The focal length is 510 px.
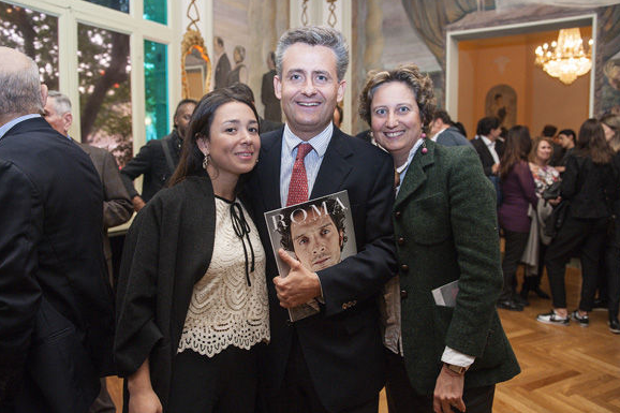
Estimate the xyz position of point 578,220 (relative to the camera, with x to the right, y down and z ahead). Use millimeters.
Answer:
(2630, 136, 5019)

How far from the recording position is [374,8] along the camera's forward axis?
8.99m

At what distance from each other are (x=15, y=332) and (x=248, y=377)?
74cm

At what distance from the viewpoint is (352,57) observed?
9.04 m

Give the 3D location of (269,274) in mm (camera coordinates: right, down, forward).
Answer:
(-140, 235, 1780)

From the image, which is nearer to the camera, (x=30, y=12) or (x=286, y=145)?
(x=286, y=145)

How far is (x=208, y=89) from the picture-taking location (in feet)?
23.4

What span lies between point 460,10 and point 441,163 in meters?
7.57

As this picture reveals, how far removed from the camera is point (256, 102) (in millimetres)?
8027

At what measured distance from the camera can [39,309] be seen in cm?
165

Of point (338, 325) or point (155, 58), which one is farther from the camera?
point (155, 58)

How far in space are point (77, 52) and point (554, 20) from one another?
6.59 metres

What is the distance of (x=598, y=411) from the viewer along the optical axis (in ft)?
11.2

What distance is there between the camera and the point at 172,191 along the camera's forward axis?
164cm

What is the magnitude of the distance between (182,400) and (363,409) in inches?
24.2

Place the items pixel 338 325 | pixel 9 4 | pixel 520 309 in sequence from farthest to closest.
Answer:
1. pixel 520 309
2. pixel 9 4
3. pixel 338 325

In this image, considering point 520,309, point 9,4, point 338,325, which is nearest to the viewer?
point 338,325

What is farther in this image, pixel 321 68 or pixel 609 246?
pixel 609 246

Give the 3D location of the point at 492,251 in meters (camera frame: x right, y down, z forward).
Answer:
(0.59, 0.14, 1.64)

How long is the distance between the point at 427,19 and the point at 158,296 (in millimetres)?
8193

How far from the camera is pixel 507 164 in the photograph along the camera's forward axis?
5.42m

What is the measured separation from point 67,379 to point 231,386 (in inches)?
21.1

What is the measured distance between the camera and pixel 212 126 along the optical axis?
171cm
